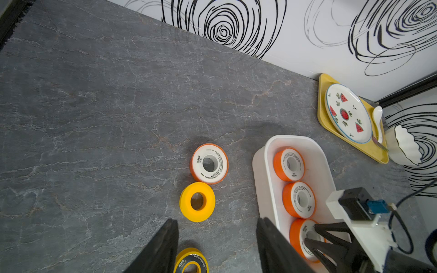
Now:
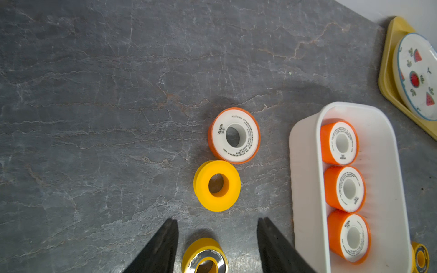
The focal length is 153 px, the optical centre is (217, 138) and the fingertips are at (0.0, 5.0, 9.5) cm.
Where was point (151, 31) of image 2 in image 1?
[148, 96]
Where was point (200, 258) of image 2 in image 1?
[186, 263]
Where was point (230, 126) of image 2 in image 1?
[206, 157]
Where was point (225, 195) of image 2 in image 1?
[204, 209]
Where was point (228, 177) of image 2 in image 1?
[205, 194]
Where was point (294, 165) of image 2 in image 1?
[257, 183]
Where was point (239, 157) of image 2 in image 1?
[213, 179]
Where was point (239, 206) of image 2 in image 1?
[217, 219]
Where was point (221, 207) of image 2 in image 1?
[201, 218]
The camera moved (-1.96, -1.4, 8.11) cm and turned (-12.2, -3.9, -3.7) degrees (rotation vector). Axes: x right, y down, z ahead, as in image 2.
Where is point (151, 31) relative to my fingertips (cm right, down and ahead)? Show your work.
In image 1: (148, 96)
Lens distortion: small, but non-square pixels can throw off triangulation
Estimated depth ≈ 20.9 cm
Right of the camera ≈ -8.9 cm
Down from the camera ≈ -13.7 cm
From the fingertips = (right, down, depth) - fingertips = (-8.9, -13.7, 20.9) - (0.0, 5.0, 9.5) = (-8.9, -18.7, 11.4) cm
Between the fingers? no
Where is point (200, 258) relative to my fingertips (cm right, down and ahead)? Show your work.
In image 1: (186, 263)
Lens distortion: small
Corrected for the turn = (186, 263) rotated by (12.2, 3.9, 3.7) degrees = (194, 214)
Disparity in y = 214 - 258 = -44 px
Pixels from centre = 214 - 138 = 76 px
Depth = (focal length · move down - pixels from centre · move ahead) / disparity = (153 · (-1.4) - 76 · 8.11) / (-44) = (-214.2 - 616.36) / (-44) = -830.56 / (-44) = 18.9 cm
Right of the camera ≈ -2.0 cm
Down from the camera ≈ 14.0 cm
From the fingertips = (right, down, depth) - fingertips = (-2.0, 14.0, 18.9) - (0.0, 5.0, 9.5) = (-2.0, 9.0, 9.4) cm
Between the fingers? no
